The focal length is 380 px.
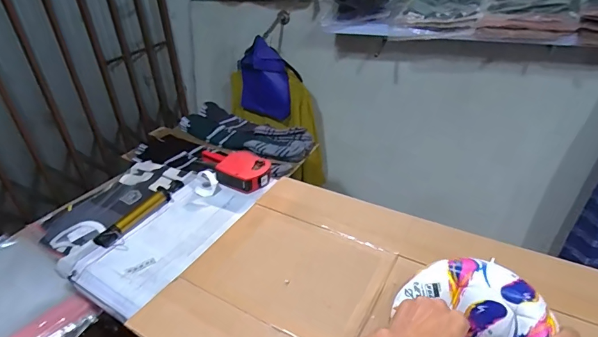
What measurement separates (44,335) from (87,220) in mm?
344

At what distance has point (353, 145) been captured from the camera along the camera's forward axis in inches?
79.16

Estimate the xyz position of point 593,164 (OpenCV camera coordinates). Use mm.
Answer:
(1205, -14, 1547)

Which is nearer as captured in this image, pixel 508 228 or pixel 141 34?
pixel 508 228

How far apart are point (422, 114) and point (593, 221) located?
804 millimetres

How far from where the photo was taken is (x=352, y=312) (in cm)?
66.8

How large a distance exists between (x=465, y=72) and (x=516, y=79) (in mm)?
202

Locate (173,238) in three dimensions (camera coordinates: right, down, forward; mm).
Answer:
(-279, 156, 844)

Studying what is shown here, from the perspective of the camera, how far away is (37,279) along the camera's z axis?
0.86 metres

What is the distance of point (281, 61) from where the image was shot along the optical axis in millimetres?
1619

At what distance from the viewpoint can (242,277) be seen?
744mm

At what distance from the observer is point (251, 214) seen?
2.943ft

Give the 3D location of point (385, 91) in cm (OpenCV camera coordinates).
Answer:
(41.7, -36.8, 182.0)

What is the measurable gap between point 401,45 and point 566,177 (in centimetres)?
89.8

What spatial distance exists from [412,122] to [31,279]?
5.311 ft

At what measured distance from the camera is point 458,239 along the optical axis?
774mm

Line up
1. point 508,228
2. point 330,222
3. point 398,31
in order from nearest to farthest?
point 330,222
point 398,31
point 508,228

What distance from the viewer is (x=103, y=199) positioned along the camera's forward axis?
1100mm

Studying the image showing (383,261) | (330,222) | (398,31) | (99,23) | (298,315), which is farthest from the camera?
(99,23)

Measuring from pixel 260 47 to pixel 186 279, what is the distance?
1.16 metres

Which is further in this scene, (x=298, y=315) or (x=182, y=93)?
(x=182, y=93)

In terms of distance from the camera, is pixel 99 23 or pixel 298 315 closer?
pixel 298 315

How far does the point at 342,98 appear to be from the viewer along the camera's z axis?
1923mm
